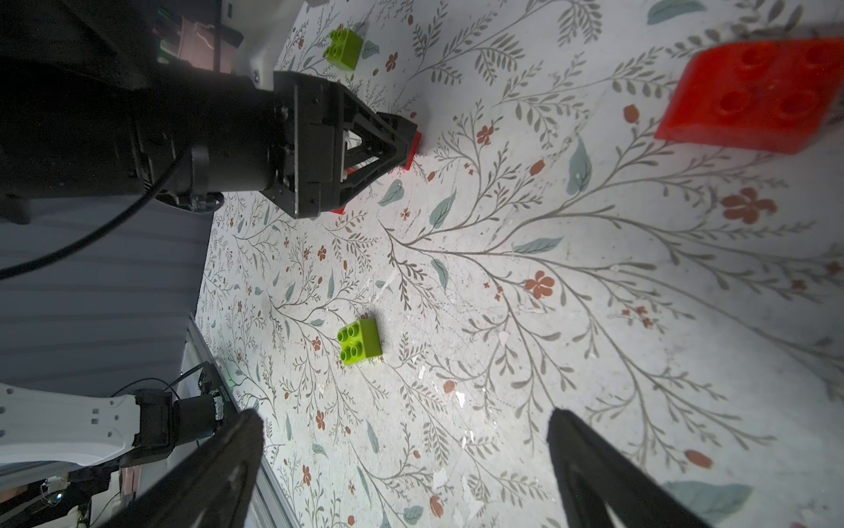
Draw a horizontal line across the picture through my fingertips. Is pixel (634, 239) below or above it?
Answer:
above
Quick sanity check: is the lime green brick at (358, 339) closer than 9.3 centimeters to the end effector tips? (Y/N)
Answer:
N
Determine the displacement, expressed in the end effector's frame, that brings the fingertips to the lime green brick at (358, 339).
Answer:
4.6 centimeters left, then 8.7 centimeters down, then 14.0 centimeters forward
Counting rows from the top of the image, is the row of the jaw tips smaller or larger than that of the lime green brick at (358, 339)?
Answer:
larger
